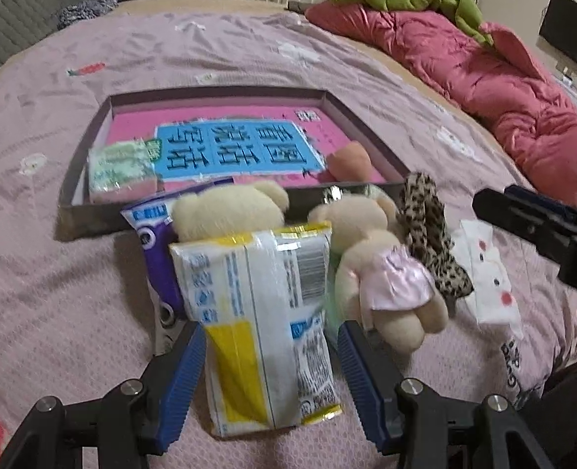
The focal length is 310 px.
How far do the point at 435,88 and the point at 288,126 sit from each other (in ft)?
2.110

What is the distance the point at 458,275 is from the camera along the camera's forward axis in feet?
0.688

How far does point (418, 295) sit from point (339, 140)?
245 millimetres

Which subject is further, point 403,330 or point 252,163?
point 252,163

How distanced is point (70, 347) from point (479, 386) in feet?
0.931

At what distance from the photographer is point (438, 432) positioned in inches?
2.18

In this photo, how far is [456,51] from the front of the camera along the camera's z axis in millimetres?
728

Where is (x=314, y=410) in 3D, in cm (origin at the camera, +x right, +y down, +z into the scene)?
(1.5, 9.4, 14.4)

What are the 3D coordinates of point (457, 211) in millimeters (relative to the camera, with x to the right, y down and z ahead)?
(198, -29, 319)

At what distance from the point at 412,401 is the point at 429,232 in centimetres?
16.3

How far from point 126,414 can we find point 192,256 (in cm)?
7.8

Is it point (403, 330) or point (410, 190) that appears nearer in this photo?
point (403, 330)

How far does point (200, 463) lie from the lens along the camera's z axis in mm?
121

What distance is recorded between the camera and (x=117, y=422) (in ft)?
0.182

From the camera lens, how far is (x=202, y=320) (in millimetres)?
126

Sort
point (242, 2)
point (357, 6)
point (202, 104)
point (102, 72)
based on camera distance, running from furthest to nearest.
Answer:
point (242, 2) → point (357, 6) → point (102, 72) → point (202, 104)

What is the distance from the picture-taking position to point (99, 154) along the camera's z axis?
0.221 metres

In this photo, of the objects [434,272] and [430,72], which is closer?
[434,272]

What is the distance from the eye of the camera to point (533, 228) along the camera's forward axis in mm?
113

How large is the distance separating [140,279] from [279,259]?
10.5 centimetres

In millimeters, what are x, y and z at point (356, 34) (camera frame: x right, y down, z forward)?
(251, -720, 909)

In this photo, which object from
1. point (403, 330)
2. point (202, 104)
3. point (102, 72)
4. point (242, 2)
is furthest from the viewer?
point (242, 2)

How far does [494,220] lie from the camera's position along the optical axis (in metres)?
0.134
